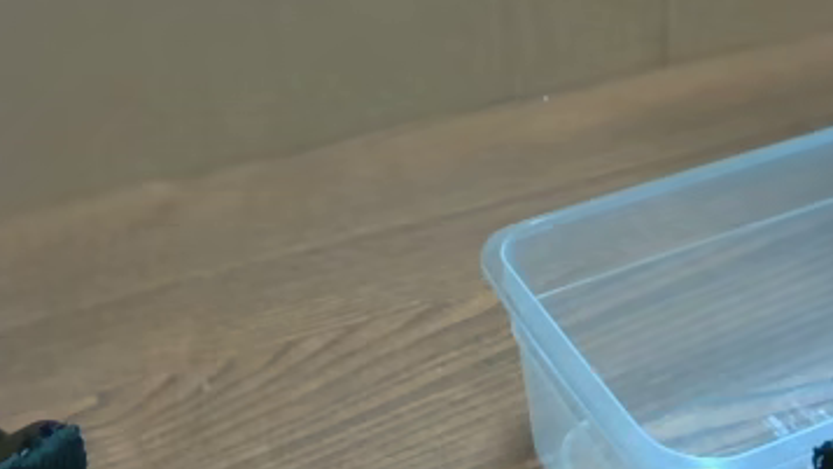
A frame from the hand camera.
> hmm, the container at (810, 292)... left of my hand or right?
right
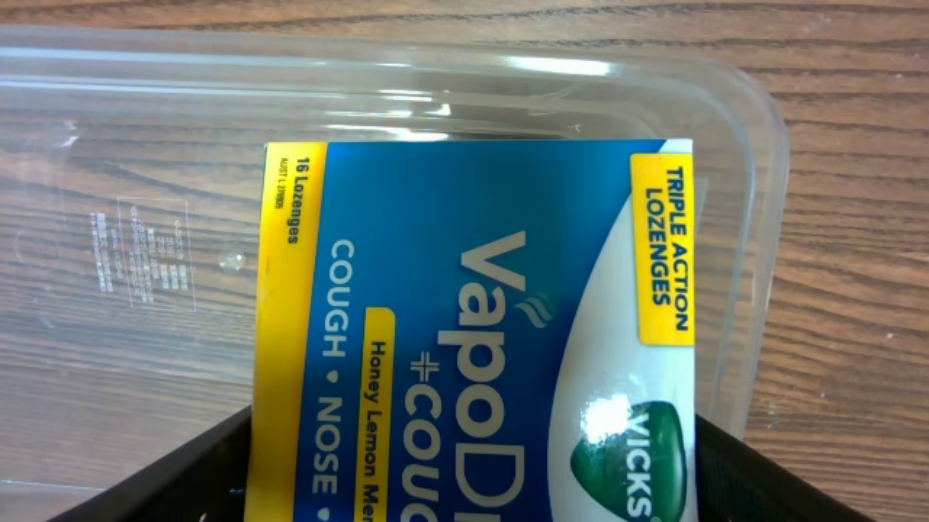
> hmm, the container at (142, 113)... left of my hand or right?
left
